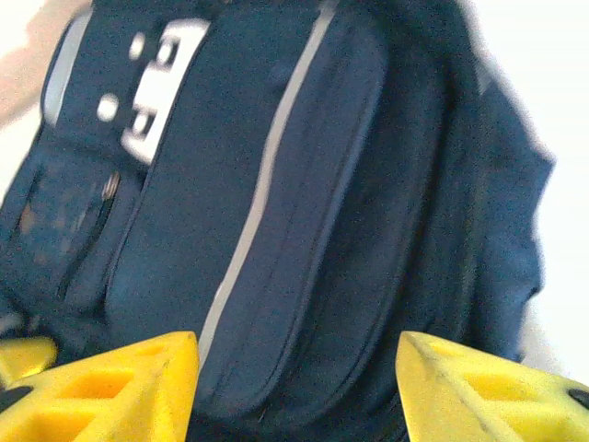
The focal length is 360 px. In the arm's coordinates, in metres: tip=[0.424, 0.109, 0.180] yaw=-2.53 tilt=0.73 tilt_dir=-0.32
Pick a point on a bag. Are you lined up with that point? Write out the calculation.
Bag: at (329, 177)
Going straight down, the gripper lands at: (391, 306)
Error right in the image ≈ -0.028 m
Error up in the image ≈ 0.066 m
Image right, in the arm's axes = (cos(yaw), sin(yaw)) = (cos(-2.53), sin(-2.53)) = (-0.819, -0.574)
Image up, in the arm's axes = (-sin(yaw), cos(yaw)) = (0.574, -0.819)
Move = error right × image right + error up × image up = -0.028 × (-0.819, -0.574) + 0.066 × (0.574, -0.819) = (0.061, -0.038) m
New position = tip + move = (0.424, 0.109) + (0.061, -0.038) = (0.485, 0.071) m
Distance to move = √(0.061² + (-0.038)²) = 0.072 m
Lined up (within 0.02 m)? 0.072 ≥ 0.02, so no
